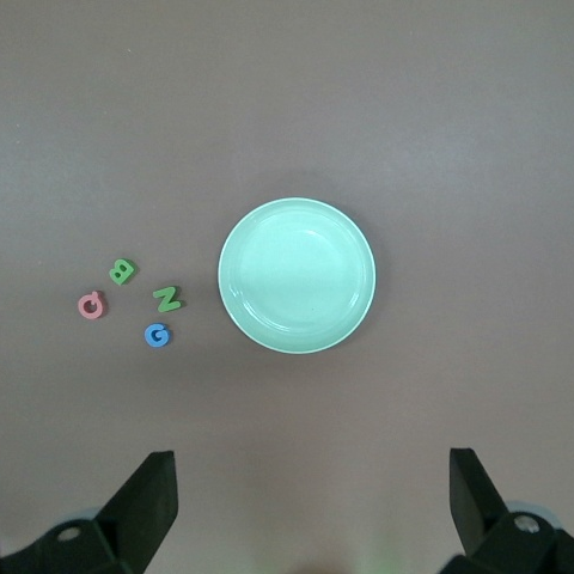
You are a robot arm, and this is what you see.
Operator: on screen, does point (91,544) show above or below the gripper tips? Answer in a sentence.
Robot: In the 2D image, point (91,544) is below the gripper tips.
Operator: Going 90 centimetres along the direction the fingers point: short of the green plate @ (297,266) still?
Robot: No.
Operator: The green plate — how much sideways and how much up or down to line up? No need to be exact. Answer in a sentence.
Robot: Aiming the tool tip at the green plate without moving forward requires 4 centimetres left and 4 centimetres up.
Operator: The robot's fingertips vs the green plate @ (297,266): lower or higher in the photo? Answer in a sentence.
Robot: The robot's fingertips are lower in the photo.
